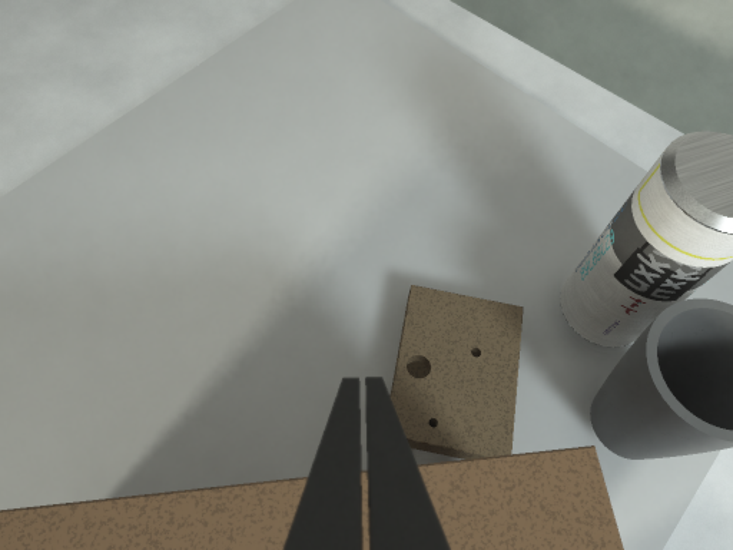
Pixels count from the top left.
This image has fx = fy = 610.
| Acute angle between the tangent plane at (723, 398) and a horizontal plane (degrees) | 83 |
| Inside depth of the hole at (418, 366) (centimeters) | 1.0 |
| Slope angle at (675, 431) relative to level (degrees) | 86 |
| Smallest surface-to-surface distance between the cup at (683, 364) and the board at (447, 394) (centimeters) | 4.3 |
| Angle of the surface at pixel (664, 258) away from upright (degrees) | 0 |
